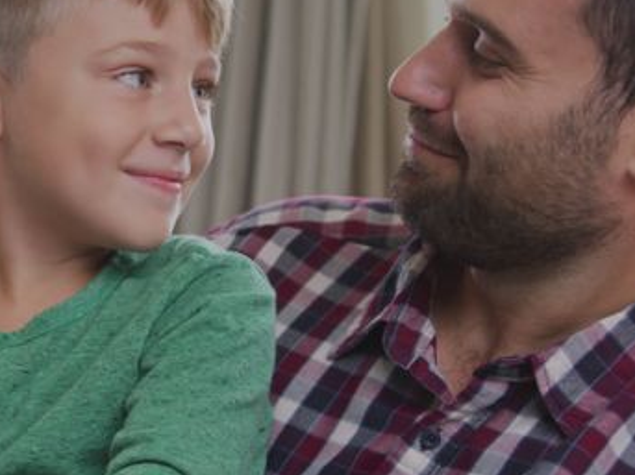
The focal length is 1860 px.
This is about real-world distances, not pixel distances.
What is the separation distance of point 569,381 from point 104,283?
0.31 m

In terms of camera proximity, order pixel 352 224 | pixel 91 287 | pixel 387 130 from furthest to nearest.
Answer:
1. pixel 387 130
2. pixel 352 224
3. pixel 91 287

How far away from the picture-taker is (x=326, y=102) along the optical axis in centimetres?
301

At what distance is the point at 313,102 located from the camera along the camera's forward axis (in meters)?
3.00

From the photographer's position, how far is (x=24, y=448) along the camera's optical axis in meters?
1.14

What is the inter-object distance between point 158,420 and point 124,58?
10.4 inches

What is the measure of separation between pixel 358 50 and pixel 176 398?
193cm

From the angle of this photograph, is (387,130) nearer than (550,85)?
No

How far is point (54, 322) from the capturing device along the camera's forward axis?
120 cm

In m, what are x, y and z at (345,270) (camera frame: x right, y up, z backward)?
(0.02, -0.03, -1.49)

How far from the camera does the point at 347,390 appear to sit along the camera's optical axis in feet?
4.54

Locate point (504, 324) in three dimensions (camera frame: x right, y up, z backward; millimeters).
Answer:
(136, -64, -1397)

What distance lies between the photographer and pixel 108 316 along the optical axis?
3.93 ft

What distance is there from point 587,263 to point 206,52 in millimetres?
322

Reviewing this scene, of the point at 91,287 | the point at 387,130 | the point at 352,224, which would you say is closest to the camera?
the point at 91,287

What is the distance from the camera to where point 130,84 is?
48.6 inches

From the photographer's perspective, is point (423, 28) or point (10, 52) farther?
point (423, 28)

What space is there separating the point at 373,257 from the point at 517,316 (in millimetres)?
157

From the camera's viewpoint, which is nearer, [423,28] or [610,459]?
[610,459]

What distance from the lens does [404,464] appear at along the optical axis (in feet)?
4.28

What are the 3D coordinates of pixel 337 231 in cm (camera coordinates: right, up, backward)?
(2, 0, -155)

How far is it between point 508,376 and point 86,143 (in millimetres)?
330

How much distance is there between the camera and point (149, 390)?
44.1 inches
